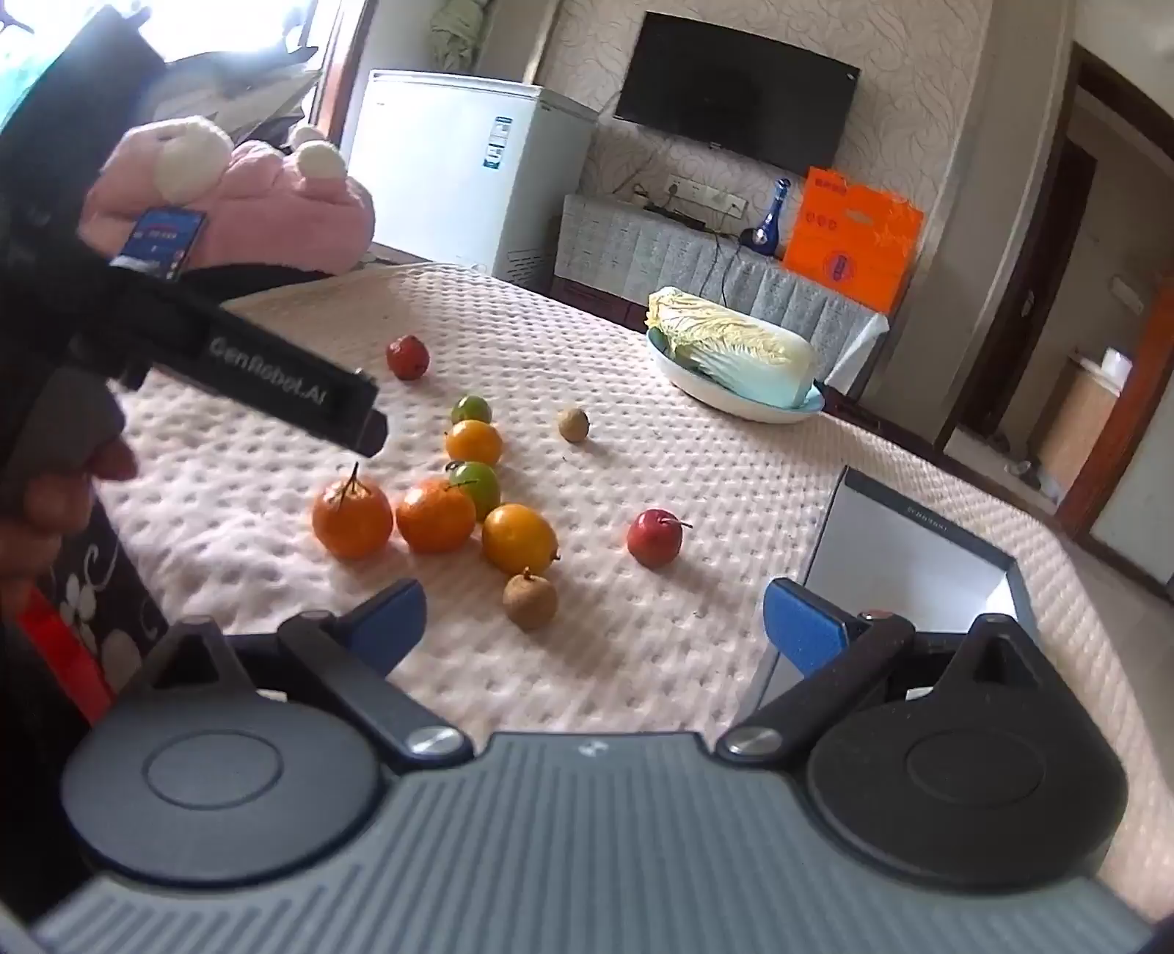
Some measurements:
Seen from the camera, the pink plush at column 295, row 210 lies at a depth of 44.8 centimetres.
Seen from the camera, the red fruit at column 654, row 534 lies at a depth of 28.2 centimetres.
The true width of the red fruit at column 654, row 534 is 2.9 centimetres.
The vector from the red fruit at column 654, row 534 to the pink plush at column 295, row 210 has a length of 46.7 centimetres.
